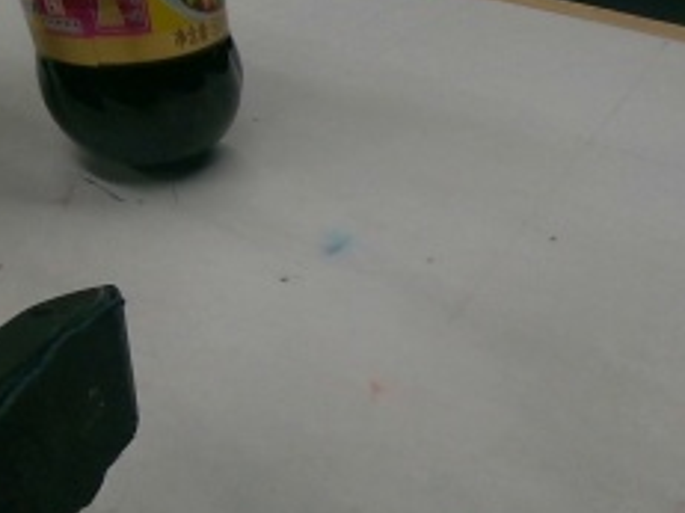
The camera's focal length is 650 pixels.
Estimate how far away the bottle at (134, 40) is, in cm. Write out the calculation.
Actual size ≈ 5.9 cm
Opposite edges: (36, 58), (226, 25)
Size in pixels = √((226 - 36)² + (58 - 25)²) = 193 px
Distance = focal length · actual size / size in pixels = 650 · 5.9 / 193 = 19.9 cm
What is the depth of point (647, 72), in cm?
33.4
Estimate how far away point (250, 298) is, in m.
0.185
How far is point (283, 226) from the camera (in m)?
0.211
